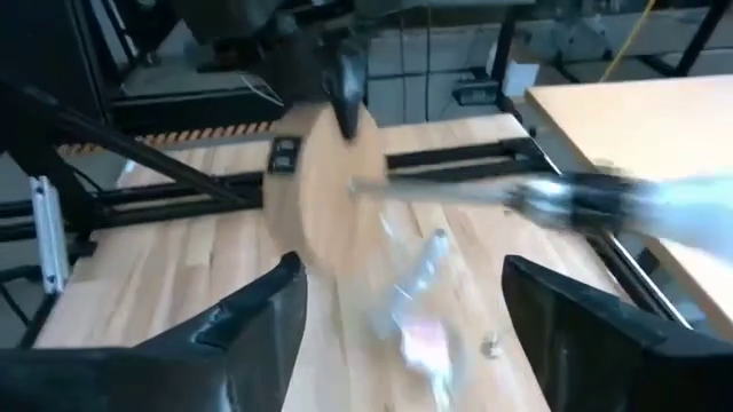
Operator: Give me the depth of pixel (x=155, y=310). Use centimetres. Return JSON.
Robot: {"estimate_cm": 46.3}
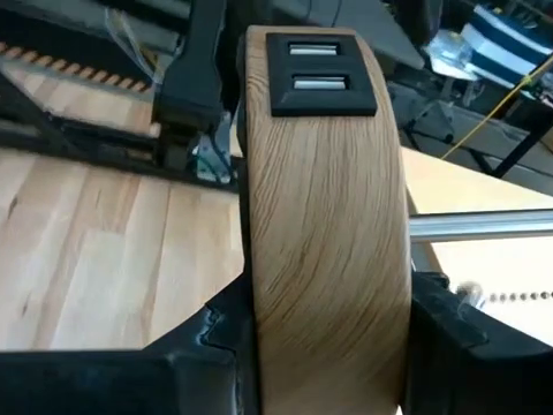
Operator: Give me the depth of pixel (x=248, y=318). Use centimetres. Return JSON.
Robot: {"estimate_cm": 6.9}
